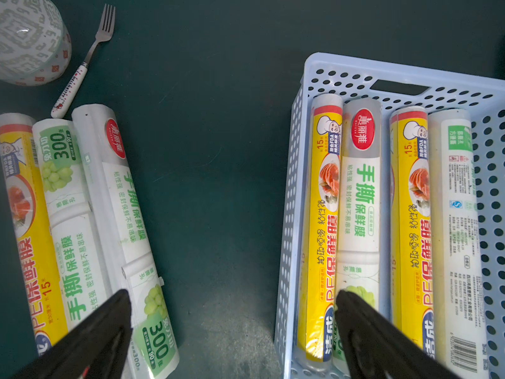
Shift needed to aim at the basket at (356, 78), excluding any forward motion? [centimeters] 14.4 cm to the right, 8.1 cm up
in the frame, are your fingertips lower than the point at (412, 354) no
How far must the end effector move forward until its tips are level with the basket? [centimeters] 22.0 cm
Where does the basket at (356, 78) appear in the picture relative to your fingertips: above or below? above
